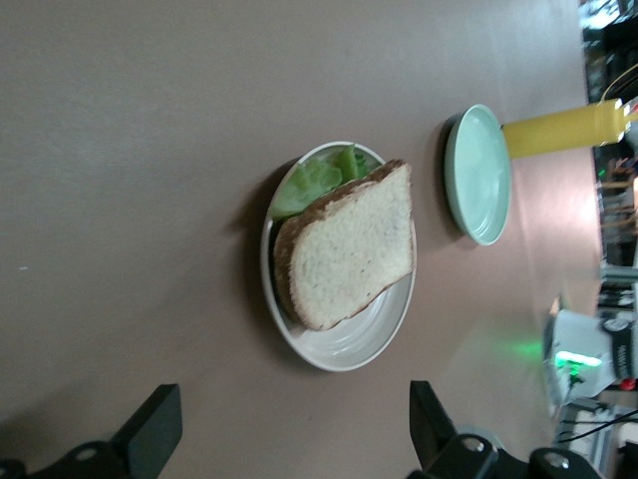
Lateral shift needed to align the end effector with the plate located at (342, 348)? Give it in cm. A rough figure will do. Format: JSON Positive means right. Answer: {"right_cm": 3}
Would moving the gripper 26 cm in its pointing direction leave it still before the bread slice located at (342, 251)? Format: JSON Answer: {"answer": false}
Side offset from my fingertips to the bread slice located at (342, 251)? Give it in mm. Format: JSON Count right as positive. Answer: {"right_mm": 26}
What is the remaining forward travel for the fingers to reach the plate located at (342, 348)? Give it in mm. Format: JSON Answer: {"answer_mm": 183}
